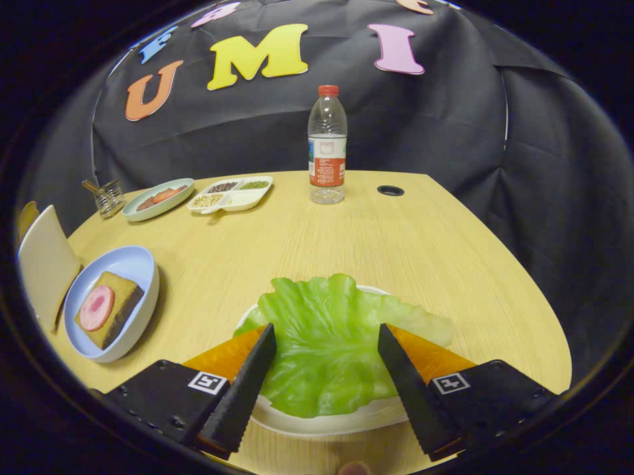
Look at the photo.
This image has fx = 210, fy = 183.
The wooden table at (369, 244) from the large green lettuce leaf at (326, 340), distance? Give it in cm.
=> 16
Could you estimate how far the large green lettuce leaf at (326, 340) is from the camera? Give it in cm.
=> 13
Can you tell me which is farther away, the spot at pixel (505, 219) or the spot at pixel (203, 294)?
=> spot at pixel (505, 219)
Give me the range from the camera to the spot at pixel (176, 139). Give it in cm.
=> 59
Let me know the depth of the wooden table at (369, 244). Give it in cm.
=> 26
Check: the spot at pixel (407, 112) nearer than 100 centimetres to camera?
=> yep
